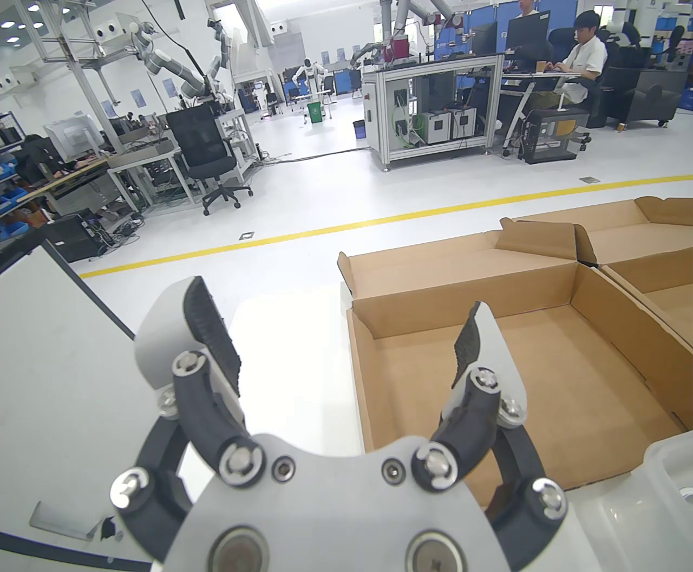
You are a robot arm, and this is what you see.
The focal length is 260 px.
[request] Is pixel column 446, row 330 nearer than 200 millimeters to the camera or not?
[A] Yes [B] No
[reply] [B] No
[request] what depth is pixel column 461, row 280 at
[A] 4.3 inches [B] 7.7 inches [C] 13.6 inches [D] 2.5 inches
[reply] [C] 13.6 inches
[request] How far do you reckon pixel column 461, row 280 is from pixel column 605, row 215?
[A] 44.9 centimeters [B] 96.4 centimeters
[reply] [A] 44.9 centimeters
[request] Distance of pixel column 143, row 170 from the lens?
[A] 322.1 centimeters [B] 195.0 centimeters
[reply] [A] 322.1 centimeters
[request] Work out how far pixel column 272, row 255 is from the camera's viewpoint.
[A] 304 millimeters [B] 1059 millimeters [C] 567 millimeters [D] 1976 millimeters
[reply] [D] 1976 millimeters
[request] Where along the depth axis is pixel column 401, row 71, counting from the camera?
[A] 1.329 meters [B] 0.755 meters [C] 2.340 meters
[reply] [C] 2.340 meters
